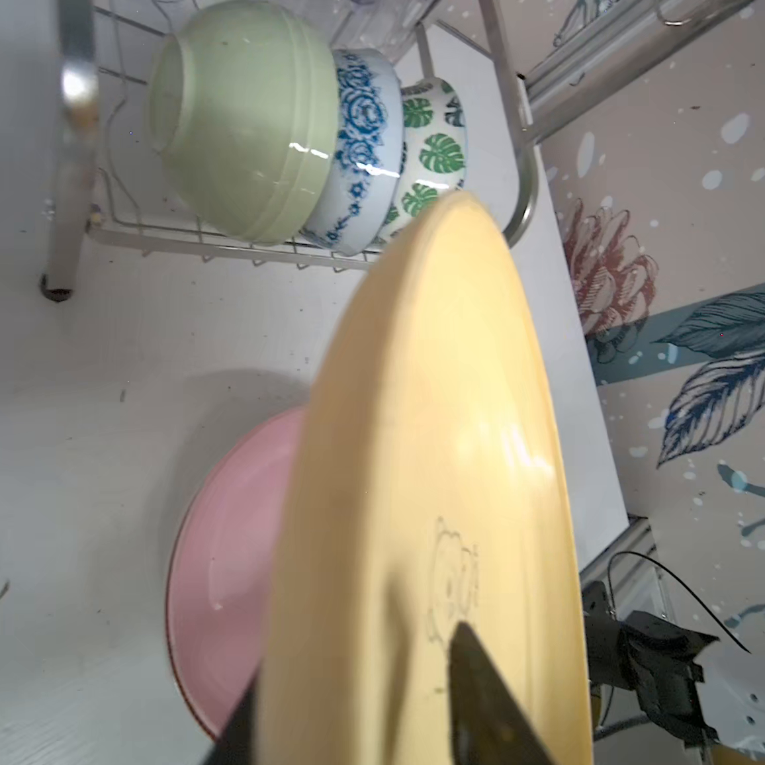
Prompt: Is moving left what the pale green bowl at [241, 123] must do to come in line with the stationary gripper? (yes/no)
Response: No

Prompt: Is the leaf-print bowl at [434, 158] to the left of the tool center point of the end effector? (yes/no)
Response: No

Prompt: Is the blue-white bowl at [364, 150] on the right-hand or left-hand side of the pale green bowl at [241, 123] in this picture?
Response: Right

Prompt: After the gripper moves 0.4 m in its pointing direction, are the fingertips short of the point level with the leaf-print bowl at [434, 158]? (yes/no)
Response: No

